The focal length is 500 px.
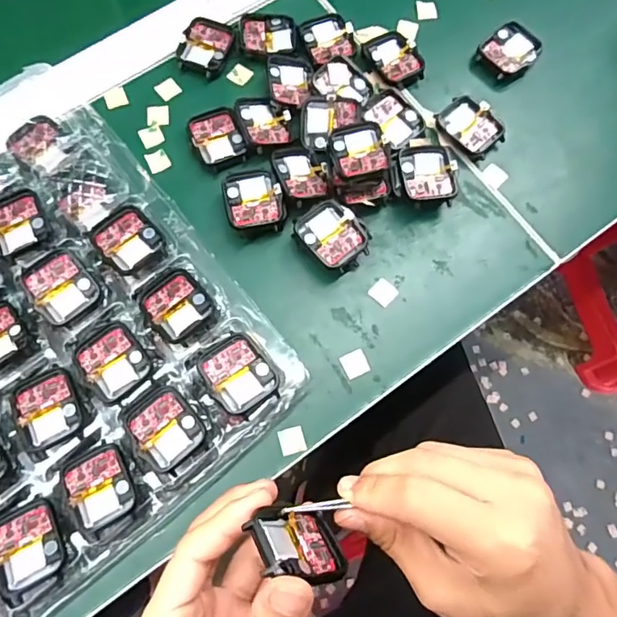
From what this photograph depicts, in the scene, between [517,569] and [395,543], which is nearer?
[517,569]

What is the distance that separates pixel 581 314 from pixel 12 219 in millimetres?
1068

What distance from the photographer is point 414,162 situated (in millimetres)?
357

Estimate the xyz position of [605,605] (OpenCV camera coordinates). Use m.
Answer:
(0.146, 0.146, 0.254)

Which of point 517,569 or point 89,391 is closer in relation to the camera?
point 517,569

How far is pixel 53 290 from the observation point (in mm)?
306

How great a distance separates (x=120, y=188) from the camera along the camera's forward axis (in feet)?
1.101

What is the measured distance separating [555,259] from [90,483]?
0.335 metres

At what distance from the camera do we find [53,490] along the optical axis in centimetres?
27.9

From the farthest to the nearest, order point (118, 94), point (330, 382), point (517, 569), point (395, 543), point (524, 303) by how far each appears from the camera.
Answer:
point (524, 303)
point (118, 94)
point (330, 382)
point (395, 543)
point (517, 569)

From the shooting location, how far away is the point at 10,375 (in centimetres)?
29.6

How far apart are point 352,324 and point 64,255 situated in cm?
19.1

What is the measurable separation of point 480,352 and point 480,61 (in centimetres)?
79.5

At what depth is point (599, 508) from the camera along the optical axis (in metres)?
1.051

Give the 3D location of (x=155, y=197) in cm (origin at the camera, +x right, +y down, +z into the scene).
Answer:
(-10.2, -7.4, 33.2)

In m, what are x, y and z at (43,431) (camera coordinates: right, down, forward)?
(-0.155, 0.072, 0.285)

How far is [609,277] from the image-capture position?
1206 millimetres

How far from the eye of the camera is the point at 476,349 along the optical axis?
1096 millimetres

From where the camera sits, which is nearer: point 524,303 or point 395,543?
point 395,543

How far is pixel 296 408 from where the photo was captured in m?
0.324

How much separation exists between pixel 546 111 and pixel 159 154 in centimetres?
29.2

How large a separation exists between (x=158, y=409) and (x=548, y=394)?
1.016 metres

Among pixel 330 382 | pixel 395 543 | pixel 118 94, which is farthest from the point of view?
pixel 118 94
